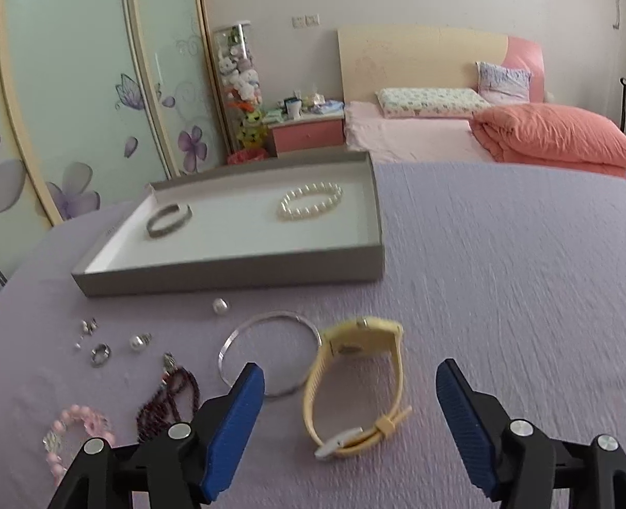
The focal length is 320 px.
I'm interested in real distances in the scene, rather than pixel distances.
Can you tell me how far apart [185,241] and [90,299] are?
0.131m

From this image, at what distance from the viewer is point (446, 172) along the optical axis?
0.379 m

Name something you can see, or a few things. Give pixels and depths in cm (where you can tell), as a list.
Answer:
- silver cuff [167,219]: 38.4 cm
- pink bed [454,130]: 140.6 cm
- dark red bead string [170,402]
- ring [99,352]
- grey tray [227,276]: 23.6 cm
- pearl bracelet [310,201]

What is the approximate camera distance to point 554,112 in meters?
0.912

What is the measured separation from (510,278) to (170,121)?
1.728m

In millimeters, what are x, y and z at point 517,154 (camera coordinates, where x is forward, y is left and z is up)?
(978, -751, 399)

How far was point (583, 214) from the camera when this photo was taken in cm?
27.4

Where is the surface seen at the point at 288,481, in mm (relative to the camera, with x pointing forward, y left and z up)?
(133, 16, -115)

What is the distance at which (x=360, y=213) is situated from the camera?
31.7 cm

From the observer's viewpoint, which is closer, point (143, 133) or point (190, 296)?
point (190, 296)

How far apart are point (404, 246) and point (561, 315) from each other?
0.478ft

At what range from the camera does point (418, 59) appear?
174.5 cm

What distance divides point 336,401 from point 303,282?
0.308 feet

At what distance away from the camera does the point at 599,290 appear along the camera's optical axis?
18.5 centimetres

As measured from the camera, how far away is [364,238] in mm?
283

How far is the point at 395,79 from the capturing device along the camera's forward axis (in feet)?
6.063

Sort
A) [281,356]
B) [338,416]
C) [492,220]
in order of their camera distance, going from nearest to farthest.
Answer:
[338,416] < [281,356] < [492,220]

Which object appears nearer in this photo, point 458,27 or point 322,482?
point 322,482
